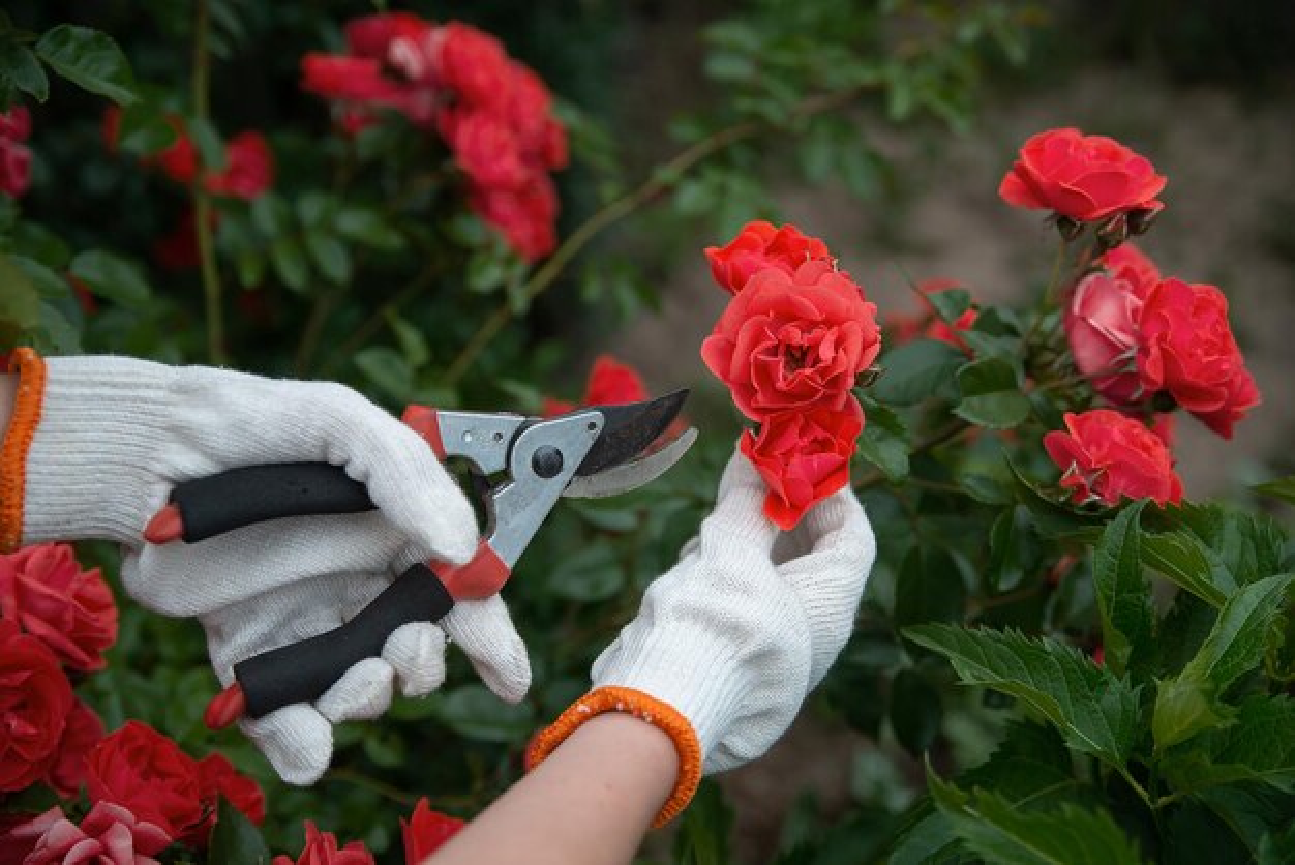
From the camera's point of view, which is nearer: the cluster of red roses at (1128, 323) or the orange glove cuff at (644, 714)?
Answer:
The orange glove cuff.
From end to end, how long is the cluster of red roses at (1128, 323)?
Answer:
Approx. 15.7 cm.
The pruning shears at (423, 586) — how long is it?
Answer:
Approx. 21.2 cm.
i need the depth for the pruning shears at (423, 586)
Answer:
Approx. 72.4 cm.
Across, is the pruning shears at (423, 586) bigger than 4 cm? Reply YES or NO.
Answer:
YES.
Hey, how wide's the white gardening glove at (278, 559)?
Answer:
Approx. 10.5 cm.
